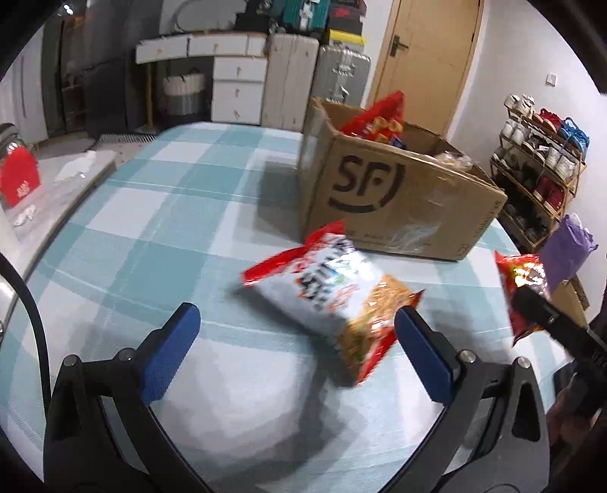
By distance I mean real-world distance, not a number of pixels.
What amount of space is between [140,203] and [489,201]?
44.5 cm

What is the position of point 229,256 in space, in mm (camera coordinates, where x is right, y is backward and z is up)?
(-68, -230, -18)

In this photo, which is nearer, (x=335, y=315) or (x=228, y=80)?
(x=335, y=315)

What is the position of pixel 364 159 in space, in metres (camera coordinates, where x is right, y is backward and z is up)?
(0.058, -0.186, 0.067)

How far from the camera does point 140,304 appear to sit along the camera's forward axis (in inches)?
6.64

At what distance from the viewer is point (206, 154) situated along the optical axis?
1.264 ft

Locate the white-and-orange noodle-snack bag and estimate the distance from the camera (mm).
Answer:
(334,300), 159 mm

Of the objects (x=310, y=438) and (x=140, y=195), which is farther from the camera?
(x=140, y=195)

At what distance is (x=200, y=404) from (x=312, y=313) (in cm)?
10.9

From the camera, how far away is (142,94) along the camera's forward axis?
1.636 m

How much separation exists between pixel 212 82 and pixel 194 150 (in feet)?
6.079

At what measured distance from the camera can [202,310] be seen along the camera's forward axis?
0.182 meters

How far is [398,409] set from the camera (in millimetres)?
140

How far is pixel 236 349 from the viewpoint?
0.163m

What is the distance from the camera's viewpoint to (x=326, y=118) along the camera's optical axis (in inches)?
8.31

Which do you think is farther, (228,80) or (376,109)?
(228,80)

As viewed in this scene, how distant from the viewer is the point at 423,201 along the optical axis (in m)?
0.213

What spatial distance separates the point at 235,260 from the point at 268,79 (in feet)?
6.202
